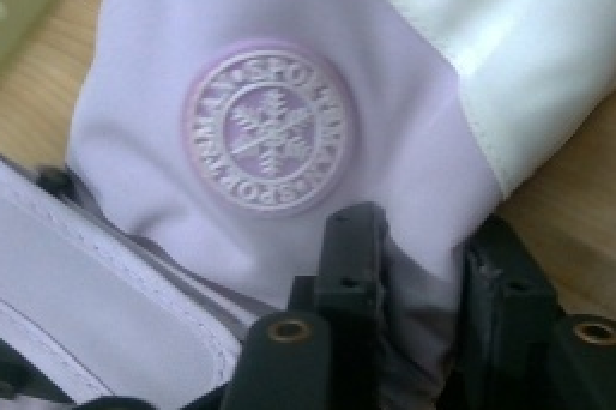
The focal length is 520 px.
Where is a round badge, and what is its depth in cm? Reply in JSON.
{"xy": [269, 128], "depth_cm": 9.4}
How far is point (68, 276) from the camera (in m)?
0.10
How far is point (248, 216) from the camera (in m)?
0.10
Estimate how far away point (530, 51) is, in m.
0.09
